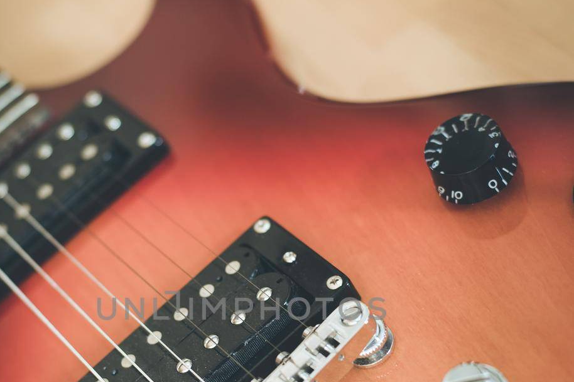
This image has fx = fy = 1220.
[request] Edge to edge, how wide is the black control knob? I need it in inches.
[reply] The black control knob is approximately 0.9 in in width.
[request] What's the distance to the black control knob from the camera position? I need it in inches.
[reply] The estimated depth of the black control knob from the camera is 13.1 in.
